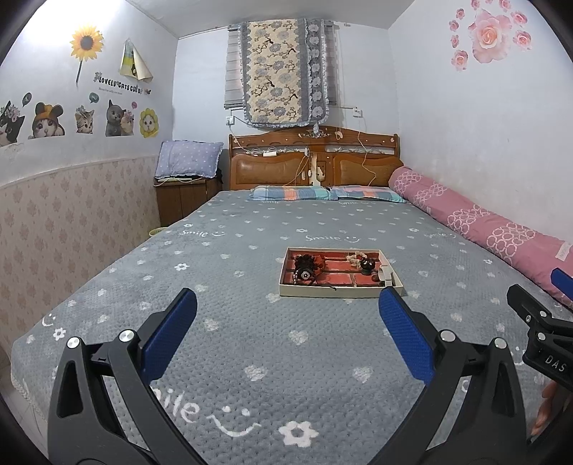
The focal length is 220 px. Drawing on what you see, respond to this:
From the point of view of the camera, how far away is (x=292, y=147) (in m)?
2.157

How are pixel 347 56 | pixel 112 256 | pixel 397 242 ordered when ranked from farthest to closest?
pixel 347 56 → pixel 112 256 → pixel 397 242

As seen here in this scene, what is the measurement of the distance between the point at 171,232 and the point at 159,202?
124.3cm

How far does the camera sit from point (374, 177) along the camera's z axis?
2027 millimetres

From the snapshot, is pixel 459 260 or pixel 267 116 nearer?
pixel 459 260

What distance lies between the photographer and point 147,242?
0.875m

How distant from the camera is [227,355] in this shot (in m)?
0.358

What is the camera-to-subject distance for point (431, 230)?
3.346 ft

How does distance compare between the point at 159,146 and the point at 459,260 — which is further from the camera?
the point at 159,146

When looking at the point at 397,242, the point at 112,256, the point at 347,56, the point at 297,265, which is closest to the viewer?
the point at 297,265

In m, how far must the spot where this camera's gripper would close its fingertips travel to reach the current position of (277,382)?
0.287

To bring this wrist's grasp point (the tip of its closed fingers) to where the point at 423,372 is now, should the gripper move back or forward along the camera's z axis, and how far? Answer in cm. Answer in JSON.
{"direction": "back", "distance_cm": 7.1}

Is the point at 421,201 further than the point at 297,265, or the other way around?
the point at 421,201

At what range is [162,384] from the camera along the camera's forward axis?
26.1cm

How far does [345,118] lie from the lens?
2064mm

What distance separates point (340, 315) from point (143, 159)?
6.904ft

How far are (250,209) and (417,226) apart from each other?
1057 millimetres

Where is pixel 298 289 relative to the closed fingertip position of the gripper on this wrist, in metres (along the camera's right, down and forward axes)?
(0.032, 0.122, 0.416)

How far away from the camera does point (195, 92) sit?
2.027m

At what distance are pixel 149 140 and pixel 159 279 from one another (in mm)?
1818

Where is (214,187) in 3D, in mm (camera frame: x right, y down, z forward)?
(-702, -391, 2058)

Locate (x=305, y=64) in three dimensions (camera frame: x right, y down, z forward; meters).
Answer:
(0.199, -1.692, 1.836)

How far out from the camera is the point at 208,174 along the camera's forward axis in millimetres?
1934

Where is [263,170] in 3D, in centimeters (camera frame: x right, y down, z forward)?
(-22.4, -56.4, 210.0)

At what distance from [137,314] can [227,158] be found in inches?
80.14

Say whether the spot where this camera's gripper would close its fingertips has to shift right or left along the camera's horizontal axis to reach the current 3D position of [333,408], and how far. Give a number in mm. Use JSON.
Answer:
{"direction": "right", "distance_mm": 71}

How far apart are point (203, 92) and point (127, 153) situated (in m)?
1.144
